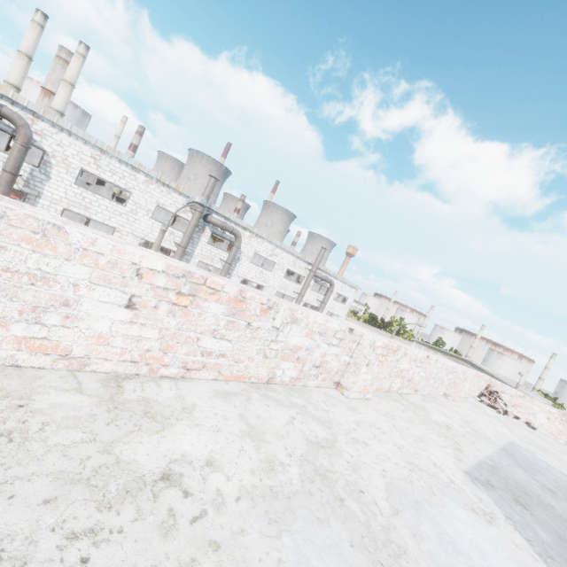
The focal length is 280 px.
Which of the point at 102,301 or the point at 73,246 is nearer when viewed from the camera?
the point at 73,246

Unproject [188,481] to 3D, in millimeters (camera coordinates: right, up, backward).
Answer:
(-446, -927, -1327)

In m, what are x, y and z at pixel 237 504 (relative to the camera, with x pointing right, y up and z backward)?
(-0.21, -1.04, -1.33)

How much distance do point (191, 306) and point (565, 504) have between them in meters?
4.94

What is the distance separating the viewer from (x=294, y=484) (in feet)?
5.35

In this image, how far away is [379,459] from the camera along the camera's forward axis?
2369mm

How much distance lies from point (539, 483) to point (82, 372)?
5.40 meters

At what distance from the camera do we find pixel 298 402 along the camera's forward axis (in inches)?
106

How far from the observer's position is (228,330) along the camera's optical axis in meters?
2.27

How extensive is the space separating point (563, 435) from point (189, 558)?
11.5 m

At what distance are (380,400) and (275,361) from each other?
212 centimetres

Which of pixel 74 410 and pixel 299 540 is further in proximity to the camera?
pixel 74 410

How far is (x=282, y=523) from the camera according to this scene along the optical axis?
1.34m

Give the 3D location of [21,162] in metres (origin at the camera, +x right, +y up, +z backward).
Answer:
(-13.09, 6.05, -14.18)

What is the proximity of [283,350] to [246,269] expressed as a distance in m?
23.3

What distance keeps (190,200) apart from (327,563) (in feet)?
35.2

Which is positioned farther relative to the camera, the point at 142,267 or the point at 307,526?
the point at 142,267

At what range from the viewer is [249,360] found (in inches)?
99.3

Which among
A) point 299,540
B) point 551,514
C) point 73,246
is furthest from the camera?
point 551,514

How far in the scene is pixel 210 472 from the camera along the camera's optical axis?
1436 mm

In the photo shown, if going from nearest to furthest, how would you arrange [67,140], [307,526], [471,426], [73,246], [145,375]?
[307,526] < [73,246] < [145,375] < [471,426] < [67,140]

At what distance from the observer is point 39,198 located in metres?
15.9

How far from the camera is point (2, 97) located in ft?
45.4
